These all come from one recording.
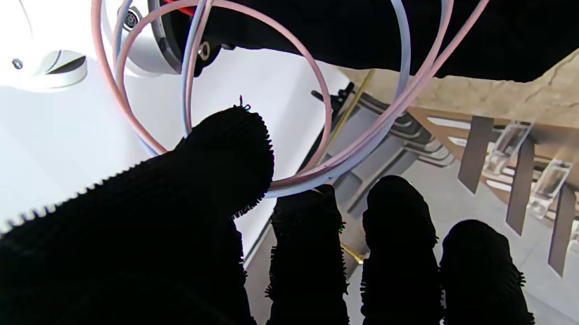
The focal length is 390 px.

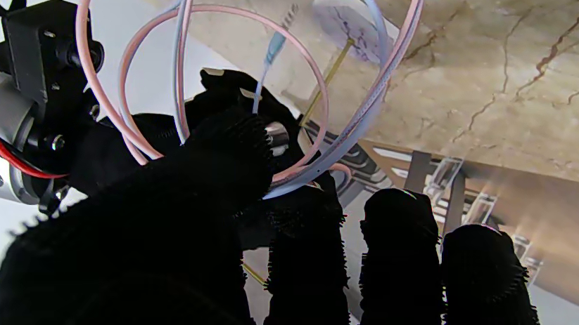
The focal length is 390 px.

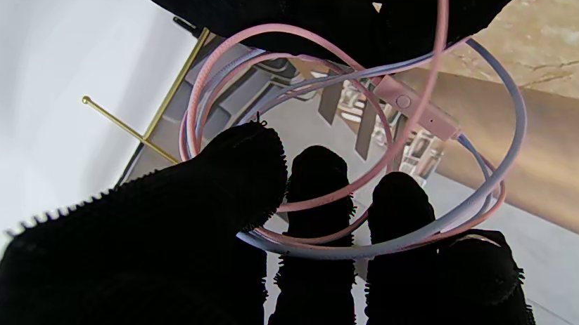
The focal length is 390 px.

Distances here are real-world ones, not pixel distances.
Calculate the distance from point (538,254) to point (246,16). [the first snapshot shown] 19.3 inches.
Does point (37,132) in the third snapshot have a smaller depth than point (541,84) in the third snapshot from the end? No.
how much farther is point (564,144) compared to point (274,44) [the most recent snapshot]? 11.5 inches.
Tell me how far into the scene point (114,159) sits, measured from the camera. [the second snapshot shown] 7.8 inches.
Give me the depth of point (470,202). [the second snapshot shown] 22.7 inches.
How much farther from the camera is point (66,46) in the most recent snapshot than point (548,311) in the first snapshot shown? 37.1 inches.
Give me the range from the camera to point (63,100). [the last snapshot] 56.7 inches.
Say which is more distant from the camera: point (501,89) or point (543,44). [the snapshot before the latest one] Point (501,89).
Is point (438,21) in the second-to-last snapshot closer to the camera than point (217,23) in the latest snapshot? No.
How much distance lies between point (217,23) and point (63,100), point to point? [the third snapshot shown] 61.0 inches.
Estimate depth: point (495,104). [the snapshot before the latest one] 14.6 inches.
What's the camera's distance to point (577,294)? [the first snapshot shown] 16.4 inches.
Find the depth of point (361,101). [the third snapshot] 25.9 inches.
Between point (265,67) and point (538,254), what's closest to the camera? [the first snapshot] Point (538,254).
